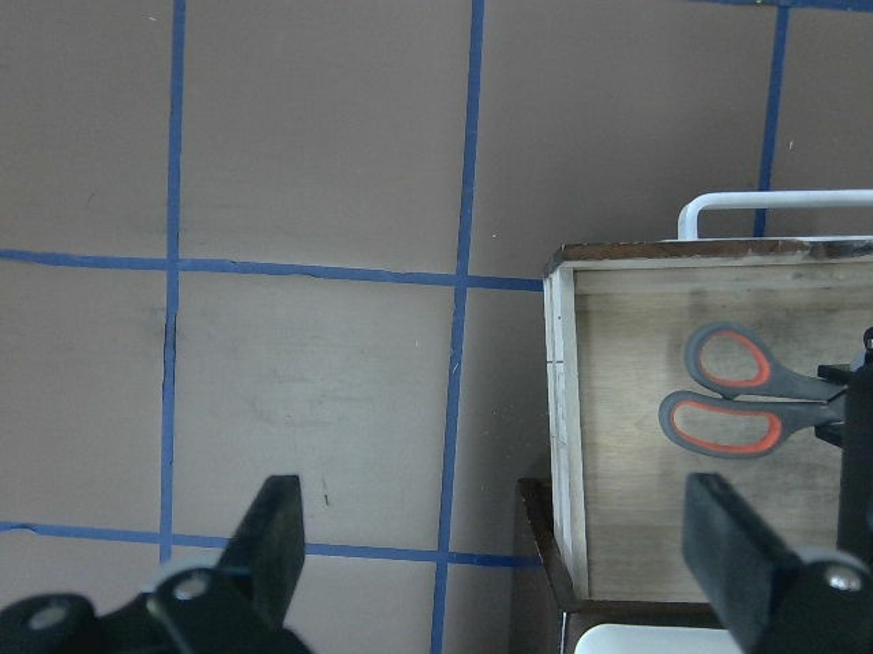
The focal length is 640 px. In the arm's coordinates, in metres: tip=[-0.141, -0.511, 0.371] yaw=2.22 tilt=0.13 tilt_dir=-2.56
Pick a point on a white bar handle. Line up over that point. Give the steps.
White bar handle: at (759, 203)
Going straight down, the gripper lands at: (468, 338)
Gap right in the picture ≈ 0.177 m
Gap up in the picture ≈ 0.094 m
Picture right, in the arm's axes = (cos(yaw), sin(yaw)) = (cos(2.22), sin(2.22)) = (-0.605, 0.797)
Picture up, in the arm's axes = (-sin(yaw), cos(yaw)) = (-0.797, -0.605)
Move = gap right * picture right + gap up * picture up = 0.177 * (-0.605, 0.797) + 0.094 * (-0.797, -0.605) = (-0.182, 0.084) m
Target = tip + move = (-0.141, -0.511) + (-0.182, 0.084) = (-0.323, -0.427) m
Length of the move = sqrt((-0.182)^2 + 0.084^2) = 0.200 m
Lined up already (within 0.02 m)? 0.200 >= 0.02, so no
